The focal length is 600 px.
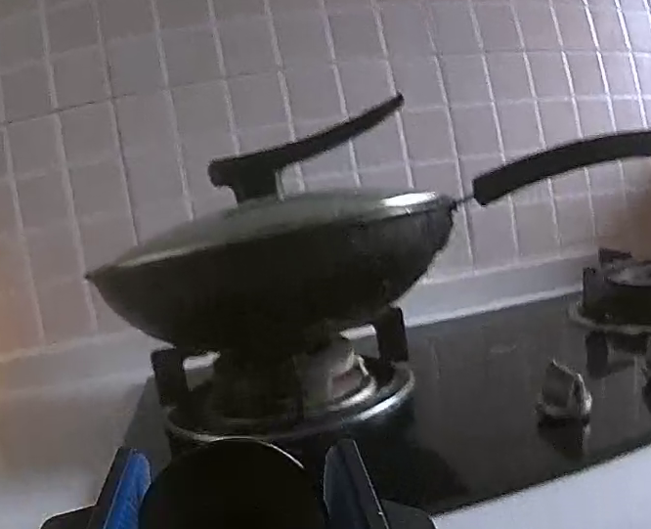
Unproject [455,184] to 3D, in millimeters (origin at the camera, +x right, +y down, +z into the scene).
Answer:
(183, -113, 827)

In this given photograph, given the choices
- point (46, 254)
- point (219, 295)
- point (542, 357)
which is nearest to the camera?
point (219, 295)

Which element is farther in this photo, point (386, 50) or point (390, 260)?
point (386, 50)

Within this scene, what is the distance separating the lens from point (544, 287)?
83.2 centimetres

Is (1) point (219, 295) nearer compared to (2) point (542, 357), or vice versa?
(1) point (219, 295)

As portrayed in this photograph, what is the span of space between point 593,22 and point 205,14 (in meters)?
0.614

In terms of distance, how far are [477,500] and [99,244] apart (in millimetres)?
594

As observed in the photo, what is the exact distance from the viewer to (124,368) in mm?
727

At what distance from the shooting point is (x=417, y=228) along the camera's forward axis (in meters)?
0.423

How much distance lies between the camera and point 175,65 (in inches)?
29.17

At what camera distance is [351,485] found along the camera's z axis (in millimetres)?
102

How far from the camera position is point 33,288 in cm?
72.0

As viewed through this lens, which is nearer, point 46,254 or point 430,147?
point 46,254

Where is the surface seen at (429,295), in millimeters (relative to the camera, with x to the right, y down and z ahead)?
(140, 40, 798)

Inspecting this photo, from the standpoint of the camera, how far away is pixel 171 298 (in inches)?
15.69

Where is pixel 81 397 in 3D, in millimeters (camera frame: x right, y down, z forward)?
(-270, 147, 618)

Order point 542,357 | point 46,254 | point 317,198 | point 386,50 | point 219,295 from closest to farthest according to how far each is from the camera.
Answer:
1. point 219,295
2. point 317,198
3. point 542,357
4. point 46,254
5. point 386,50

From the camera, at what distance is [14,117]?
701 millimetres

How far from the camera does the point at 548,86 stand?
0.851m

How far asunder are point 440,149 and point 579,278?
28.1 cm

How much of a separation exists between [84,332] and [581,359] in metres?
0.594

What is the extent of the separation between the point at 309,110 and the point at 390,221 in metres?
0.426

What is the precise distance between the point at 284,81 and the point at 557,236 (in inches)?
17.97
